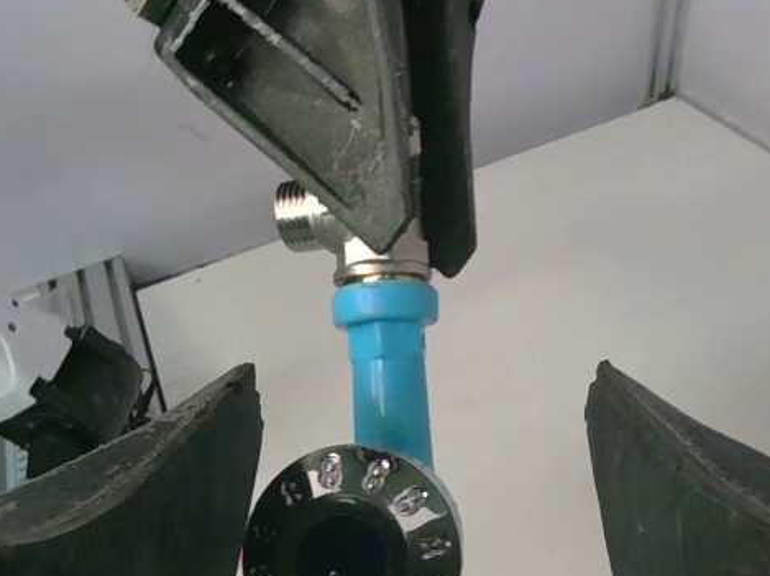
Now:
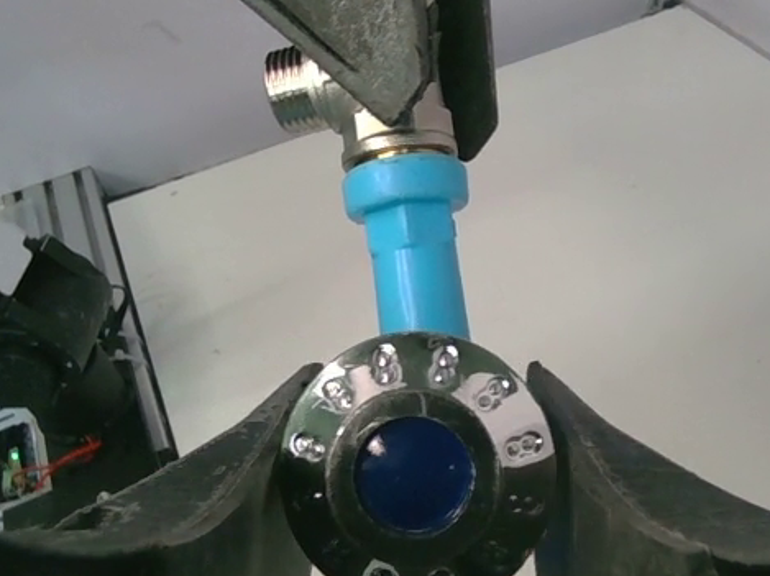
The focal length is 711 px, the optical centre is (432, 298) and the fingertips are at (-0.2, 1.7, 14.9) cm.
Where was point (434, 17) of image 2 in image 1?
[416, 164]
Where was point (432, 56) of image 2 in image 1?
[415, 197]
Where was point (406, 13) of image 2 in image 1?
[393, 163]
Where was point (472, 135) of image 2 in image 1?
[451, 259]
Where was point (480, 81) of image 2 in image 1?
[460, 211]
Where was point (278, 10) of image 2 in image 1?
[289, 158]
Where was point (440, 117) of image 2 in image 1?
[418, 248]
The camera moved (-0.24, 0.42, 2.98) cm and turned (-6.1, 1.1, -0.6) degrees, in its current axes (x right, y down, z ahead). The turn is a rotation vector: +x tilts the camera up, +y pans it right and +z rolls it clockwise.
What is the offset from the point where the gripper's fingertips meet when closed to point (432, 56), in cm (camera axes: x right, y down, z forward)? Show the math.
Same point in image 1: (415, 197)
Lens distortion: small
Without the rotation = (415, 197) rotated by (6.1, -1.1, 0.6) degrees = (402, 118)
Disparity in y = 118 − 56 = 62 px
Pixels from centre = 118 − 298 = -180 px
Depth = (focal length × move down − pixels from centre × move ahead) ÷ disparity = (711 × 0.42 − (-180) × 2.98) ÷ 62 = (298.62 − (-536.4)) ÷ 62 = 835.02 ÷ 62 = 13.5 cm
Right of the camera = (x − centre x) × depth ÷ focal length = (432 − 432) × 13.5 ÷ 711 = 0.0 cm
Down from the camera = (y − centre y) × depth ÷ focal length = (56 − 298) × 13.5 ÷ 711 = -4.6 cm
Offset = (right, down, depth) − fingertips = (0.0, -4.6, 13.5) − (-0.2, 1.7, 14.9) = (0.2, -6.3, -1.4) cm
Would the fingertips close on that exact spot? no
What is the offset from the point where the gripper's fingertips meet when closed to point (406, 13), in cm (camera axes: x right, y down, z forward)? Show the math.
Same point in image 1: (393, 163)
Lens distortion: small
Without the rotation = (393, 163) rotated by (6.1, -1.1, 0.6) degrees = (380, 82)
Disparity in y = 82 − 13 = 69 px
Pixels from centre = 82 − 298 = -216 px
Depth = (focal length × move down − pixels from centre × move ahead) ÷ disparity = (711 × 0.42 − (-216) × 2.98) ÷ 69 = (298.62 − (-643.68)) ÷ 69 = 942.3 ÷ 69 = 13.7 cm
Right of the camera = (x − centre x) × depth ÷ focal length = (406 − 432) × 13.7 ÷ 711 = -0.5 cm
Down from the camera = (y − centre y) × depth ÷ focal length = (13 − 298) × 13.7 ÷ 711 = -5.5 cm
Offset = (right, down, depth) − fingertips = (-0.5, -5.5, 13.7) − (-0.2, 1.7, 14.9) = (-0.3, -7.2, -1.2) cm
Would the fingertips close on that exact spot? no
